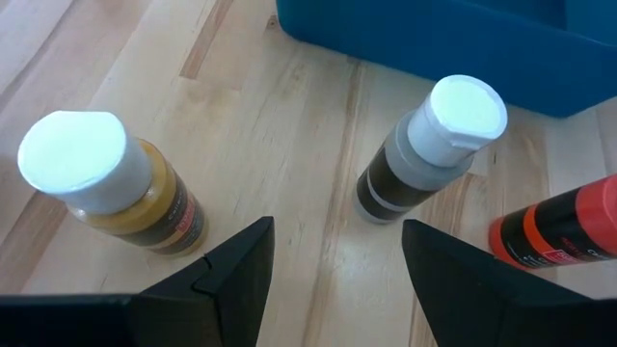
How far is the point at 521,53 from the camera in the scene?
18.9cm

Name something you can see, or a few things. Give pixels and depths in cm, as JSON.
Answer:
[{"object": "brown bottle", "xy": [166, 210], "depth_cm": 11.6}, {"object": "mustard bottle", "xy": [111, 184], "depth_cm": 8.6}]

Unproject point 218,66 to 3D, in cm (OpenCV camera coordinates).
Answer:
(-6.5, -7.8, 21.8)

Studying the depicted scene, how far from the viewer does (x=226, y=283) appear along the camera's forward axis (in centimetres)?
6.4

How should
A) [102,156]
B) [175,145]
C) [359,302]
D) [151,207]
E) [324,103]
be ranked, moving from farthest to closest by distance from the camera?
1. [324,103]
2. [175,145]
3. [359,302]
4. [151,207]
5. [102,156]

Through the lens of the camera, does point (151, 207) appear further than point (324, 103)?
No

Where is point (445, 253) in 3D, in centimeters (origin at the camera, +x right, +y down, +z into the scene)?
(3.4, 1.9, 7.8)

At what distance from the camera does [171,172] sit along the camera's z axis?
118mm

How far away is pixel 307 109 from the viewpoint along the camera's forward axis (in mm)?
213

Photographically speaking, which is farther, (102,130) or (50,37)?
(50,37)

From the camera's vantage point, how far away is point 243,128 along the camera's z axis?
0.665 ft

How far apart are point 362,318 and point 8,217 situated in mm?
200

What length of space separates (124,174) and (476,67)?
21.7cm

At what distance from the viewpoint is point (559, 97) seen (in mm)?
212

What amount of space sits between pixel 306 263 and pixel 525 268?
126 mm

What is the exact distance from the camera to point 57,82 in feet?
0.657

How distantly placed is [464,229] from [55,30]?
0.305m

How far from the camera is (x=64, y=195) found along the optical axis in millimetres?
81
